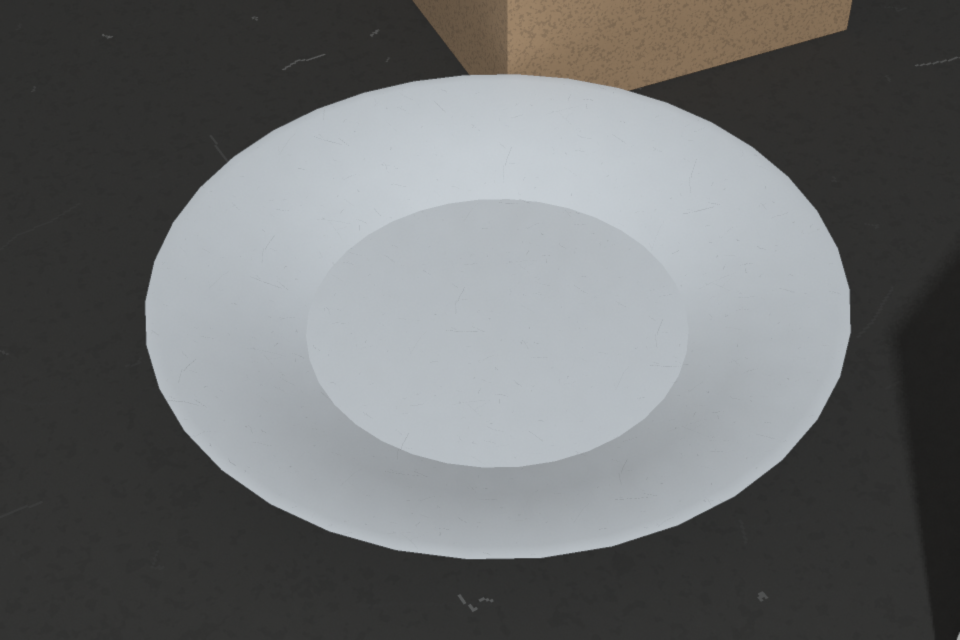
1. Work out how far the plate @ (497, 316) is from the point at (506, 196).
Somewhere around 1.8 inches.
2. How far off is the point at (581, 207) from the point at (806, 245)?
Approximately 2.5 inches.
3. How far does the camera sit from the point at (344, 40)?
I'd estimate 17.9 inches.
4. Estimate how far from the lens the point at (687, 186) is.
Maybe 15.0 inches.
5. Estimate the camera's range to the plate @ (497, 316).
It's roughly 14.1 inches from the lens.
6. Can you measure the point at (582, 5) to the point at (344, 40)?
It comes to 3.4 inches.
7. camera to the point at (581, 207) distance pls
Maybe 15.2 inches.
